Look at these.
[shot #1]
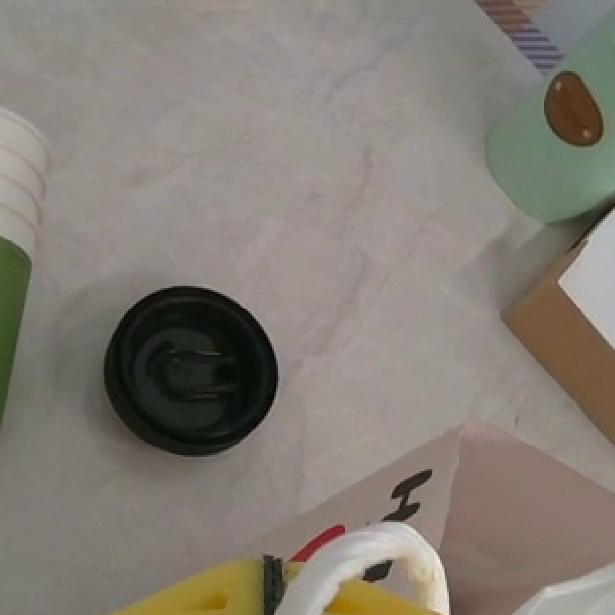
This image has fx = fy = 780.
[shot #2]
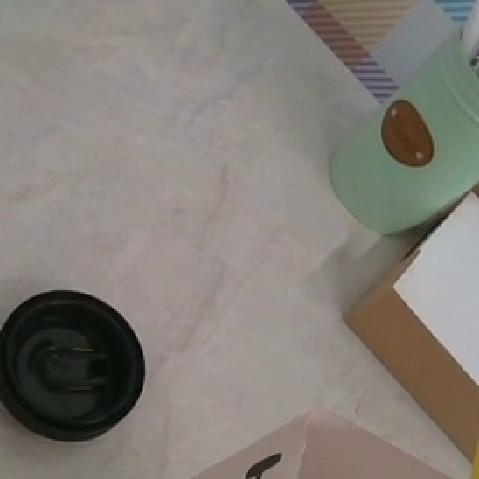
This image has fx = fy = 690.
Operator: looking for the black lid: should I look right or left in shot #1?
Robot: Left
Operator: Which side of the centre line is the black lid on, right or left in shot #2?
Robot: Left
